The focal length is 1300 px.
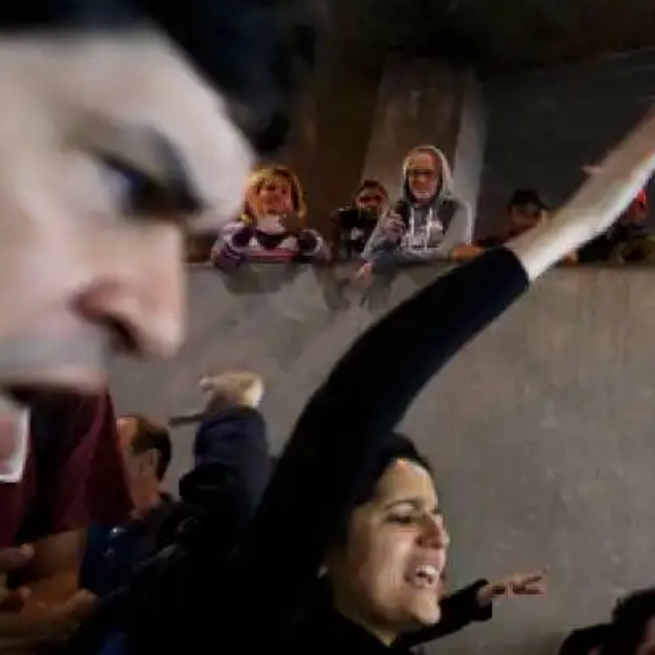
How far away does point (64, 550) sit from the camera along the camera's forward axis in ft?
4.10

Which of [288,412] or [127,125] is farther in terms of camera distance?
[288,412]

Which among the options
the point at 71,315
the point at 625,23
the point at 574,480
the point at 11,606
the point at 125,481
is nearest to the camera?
the point at 71,315

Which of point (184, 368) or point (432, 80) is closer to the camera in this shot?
point (184, 368)

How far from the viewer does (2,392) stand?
0.41 metres

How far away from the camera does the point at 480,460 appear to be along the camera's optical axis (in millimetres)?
2661

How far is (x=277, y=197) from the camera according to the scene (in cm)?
320

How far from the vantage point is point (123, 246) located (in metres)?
0.43

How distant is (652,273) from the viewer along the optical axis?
280 cm

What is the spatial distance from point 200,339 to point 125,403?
0.81ft

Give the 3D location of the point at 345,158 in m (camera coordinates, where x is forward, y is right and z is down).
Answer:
(5.32, 0.08, -0.69)

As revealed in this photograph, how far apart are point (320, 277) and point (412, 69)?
8.35 ft

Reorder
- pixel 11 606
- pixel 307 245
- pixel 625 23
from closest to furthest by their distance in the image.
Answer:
pixel 11 606 < pixel 307 245 < pixel 625 23

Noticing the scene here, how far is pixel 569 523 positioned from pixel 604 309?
19.2 inches

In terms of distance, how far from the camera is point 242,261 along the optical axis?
300 centimetres

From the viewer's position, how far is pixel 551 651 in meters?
2.42

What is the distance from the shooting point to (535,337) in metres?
2.76

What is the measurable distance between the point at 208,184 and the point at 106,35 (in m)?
0.06

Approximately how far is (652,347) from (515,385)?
30 cm

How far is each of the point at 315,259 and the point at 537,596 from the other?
949 mm

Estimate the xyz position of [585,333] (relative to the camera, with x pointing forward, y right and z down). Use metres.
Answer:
(2.75, 0.55, 0.01)

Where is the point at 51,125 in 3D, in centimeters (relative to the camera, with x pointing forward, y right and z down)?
(41, -9, -6)
